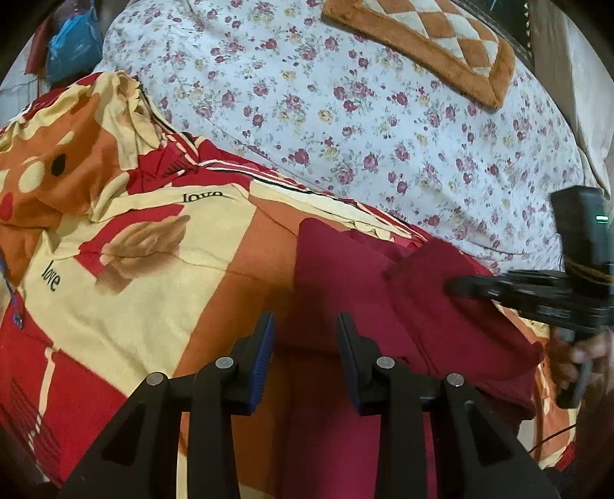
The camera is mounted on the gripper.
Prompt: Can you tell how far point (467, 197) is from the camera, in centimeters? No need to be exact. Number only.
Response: 37

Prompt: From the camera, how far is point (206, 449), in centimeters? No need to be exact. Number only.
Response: 4

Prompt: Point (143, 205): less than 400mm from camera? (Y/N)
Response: Y.

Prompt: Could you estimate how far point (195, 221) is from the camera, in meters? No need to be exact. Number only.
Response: 0.23

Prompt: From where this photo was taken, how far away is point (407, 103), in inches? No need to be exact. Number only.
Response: 13

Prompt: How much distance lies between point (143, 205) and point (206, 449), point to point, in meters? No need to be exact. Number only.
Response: 0.29

